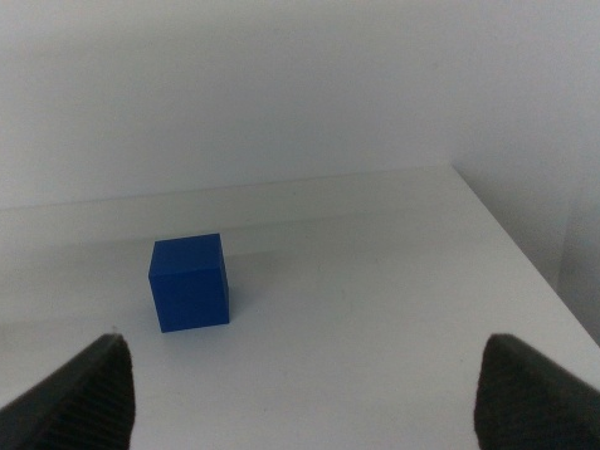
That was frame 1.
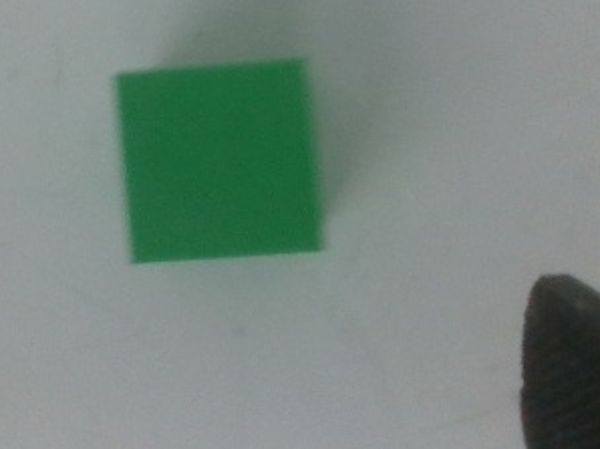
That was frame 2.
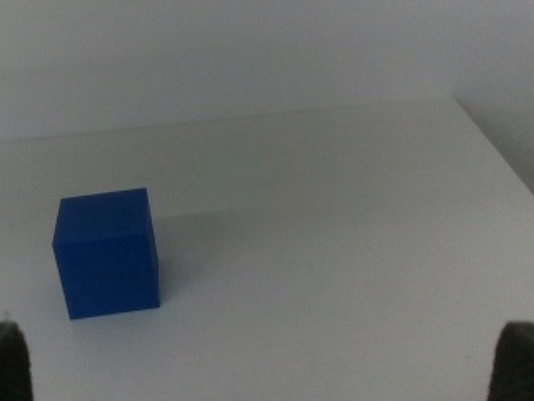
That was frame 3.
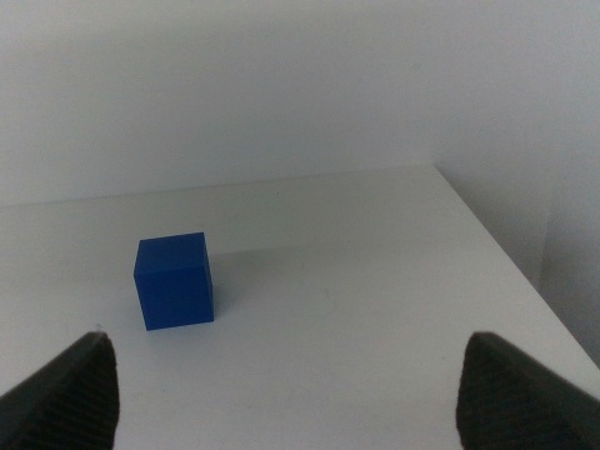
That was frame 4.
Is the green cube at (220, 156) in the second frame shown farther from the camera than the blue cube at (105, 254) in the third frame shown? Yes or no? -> no
